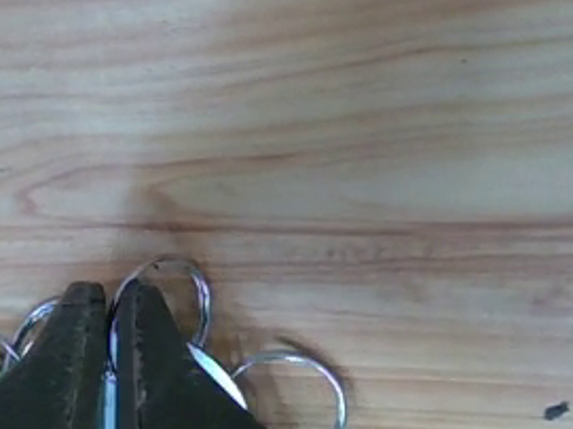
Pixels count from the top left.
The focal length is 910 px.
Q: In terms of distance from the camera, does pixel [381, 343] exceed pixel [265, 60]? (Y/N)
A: Y.
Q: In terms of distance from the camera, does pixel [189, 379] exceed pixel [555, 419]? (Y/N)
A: N.
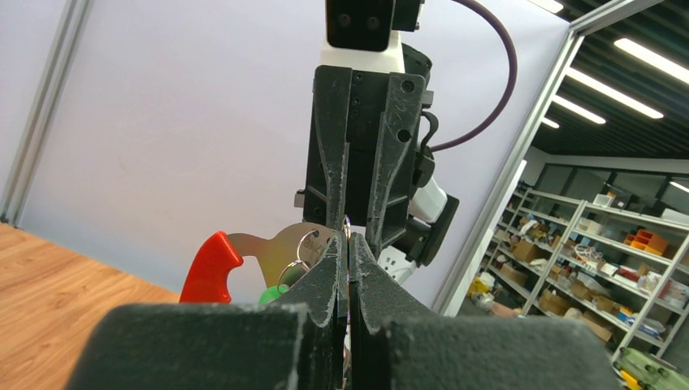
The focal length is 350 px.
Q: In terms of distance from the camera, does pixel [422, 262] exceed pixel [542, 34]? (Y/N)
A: N.
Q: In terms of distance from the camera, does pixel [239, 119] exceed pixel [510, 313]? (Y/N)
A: N.
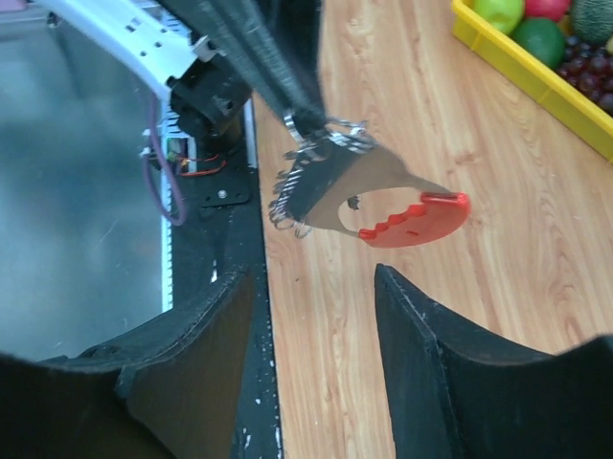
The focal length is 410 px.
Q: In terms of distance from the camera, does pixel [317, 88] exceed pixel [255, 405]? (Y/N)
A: N.
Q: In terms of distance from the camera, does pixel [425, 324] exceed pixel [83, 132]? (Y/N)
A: N.
